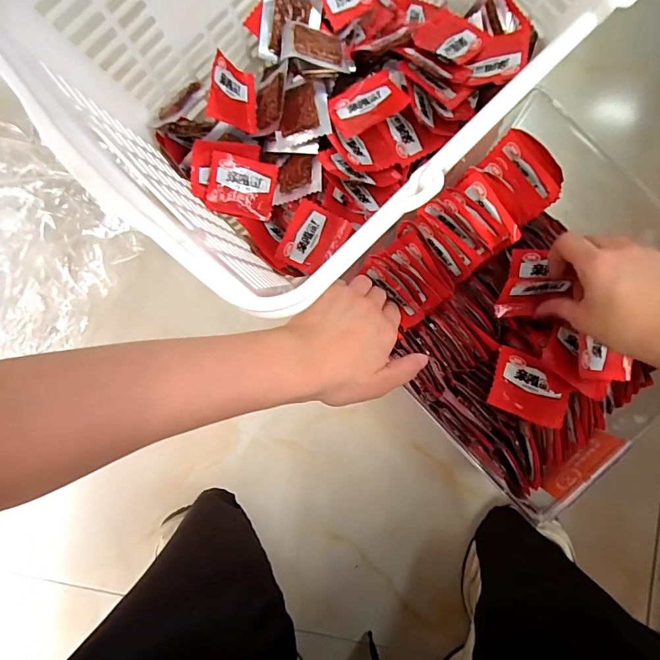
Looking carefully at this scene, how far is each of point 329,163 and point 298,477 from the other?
1.131 feet

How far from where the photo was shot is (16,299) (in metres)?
0.47

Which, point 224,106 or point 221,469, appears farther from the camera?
point 221,469

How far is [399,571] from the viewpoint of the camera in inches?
18.12

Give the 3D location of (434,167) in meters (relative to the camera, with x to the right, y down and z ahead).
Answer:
(0.061, -0.095, 0.240)

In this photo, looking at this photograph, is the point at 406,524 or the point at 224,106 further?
the point at 406,524

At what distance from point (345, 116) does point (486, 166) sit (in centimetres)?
14.8

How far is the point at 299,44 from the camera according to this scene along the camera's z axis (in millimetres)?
392

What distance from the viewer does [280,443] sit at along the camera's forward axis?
47.6cm

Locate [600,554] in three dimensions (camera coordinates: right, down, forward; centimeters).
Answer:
(29.5, 24.4, 44.6)

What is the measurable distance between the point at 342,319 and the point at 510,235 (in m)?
0.19

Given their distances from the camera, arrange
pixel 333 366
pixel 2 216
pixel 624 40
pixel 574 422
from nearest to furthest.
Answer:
pixel 333 366 < pixel 574 422 < pixel 2 216 < pixel 624 40

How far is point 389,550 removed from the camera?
46.3cm

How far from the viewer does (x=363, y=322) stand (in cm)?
29.9

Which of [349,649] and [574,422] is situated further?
[349,649]

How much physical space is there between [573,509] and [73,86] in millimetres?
624

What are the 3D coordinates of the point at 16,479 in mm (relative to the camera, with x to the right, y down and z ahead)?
(-138, 65, 180)

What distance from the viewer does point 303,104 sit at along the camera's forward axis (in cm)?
40.7

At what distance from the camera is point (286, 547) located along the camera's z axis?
0.47 meters

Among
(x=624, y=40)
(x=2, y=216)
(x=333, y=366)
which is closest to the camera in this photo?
(x=333, y=366)

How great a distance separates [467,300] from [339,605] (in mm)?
367

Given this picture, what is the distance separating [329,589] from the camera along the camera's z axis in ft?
1.52

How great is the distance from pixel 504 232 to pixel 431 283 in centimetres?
8.1
